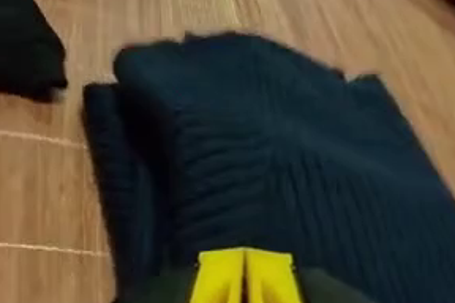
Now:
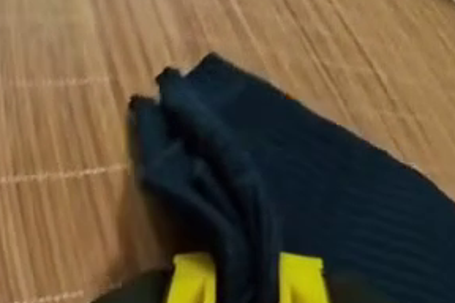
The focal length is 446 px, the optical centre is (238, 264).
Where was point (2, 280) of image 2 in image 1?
hidden
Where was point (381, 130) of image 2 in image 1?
[435, 146]
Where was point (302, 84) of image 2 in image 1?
hidden
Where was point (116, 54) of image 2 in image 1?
hidden
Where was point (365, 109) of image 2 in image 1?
[425, 128]
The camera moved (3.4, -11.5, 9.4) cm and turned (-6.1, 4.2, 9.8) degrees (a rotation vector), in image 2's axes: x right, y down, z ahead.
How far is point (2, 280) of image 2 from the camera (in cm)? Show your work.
Same point in image 1: hidden, so can't triangulate
Depth by eye: about 21.7 cm
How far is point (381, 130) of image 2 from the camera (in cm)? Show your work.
Same point in image 1: (435, 146)
Lens distortion: too large to triangulate
Depth by eye: about 47.5 cm
